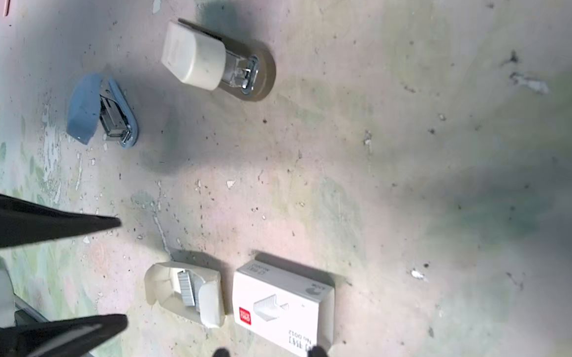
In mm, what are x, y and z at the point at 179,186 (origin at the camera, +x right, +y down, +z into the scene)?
(-77, 6, 236)

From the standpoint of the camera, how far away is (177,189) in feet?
0.783

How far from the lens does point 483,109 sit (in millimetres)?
127

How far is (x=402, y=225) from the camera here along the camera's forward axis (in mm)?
147

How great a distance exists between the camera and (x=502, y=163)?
0.125 meters

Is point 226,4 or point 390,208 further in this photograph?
point 226,4

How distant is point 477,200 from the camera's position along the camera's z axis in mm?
131

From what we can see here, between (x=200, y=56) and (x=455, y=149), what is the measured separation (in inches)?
4.37

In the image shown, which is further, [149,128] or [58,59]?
[58,59]

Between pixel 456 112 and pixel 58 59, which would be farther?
pixel 58 59

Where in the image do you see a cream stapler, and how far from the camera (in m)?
(213, 64), 0.149 m

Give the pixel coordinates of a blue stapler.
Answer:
[100, 115]

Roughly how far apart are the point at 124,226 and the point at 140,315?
7.4cm

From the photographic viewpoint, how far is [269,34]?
179 mm

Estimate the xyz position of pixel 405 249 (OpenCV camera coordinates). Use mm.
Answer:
(51, 29, 148)

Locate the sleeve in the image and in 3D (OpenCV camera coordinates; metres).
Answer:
(282, 307), at (-0.002, 0.061, 0.169)

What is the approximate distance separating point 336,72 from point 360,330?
0.115 meters

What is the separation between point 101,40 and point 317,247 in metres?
0.260

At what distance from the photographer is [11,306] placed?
518 mm

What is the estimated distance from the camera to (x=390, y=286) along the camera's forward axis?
153 millimetres
